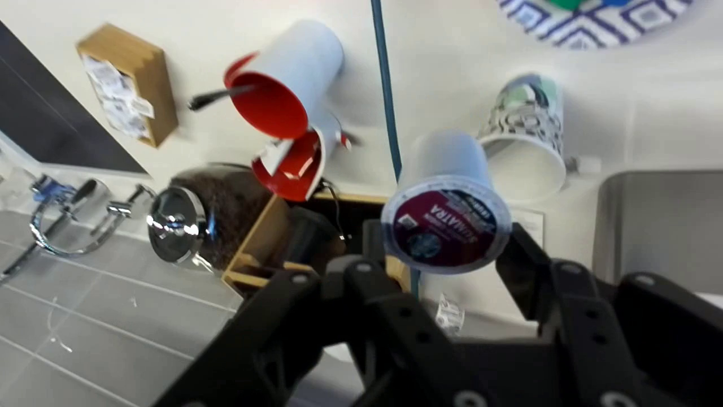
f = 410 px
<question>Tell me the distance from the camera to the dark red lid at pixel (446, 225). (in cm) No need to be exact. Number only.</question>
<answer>15</answer>
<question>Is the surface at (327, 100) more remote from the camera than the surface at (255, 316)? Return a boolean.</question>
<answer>True</answer>
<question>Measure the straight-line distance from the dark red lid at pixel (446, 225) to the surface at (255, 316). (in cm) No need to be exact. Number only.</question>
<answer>8</answer>
